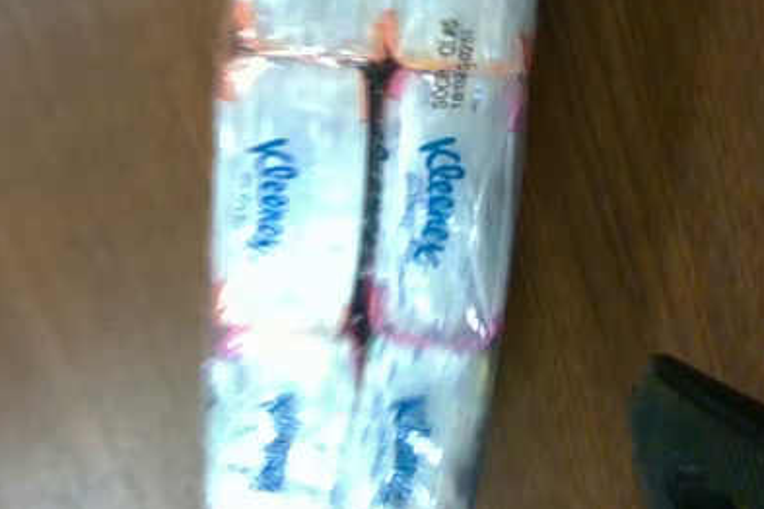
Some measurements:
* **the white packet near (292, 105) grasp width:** 3 centimetres
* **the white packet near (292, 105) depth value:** 12 centimetres
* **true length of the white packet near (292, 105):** 5 centimetres
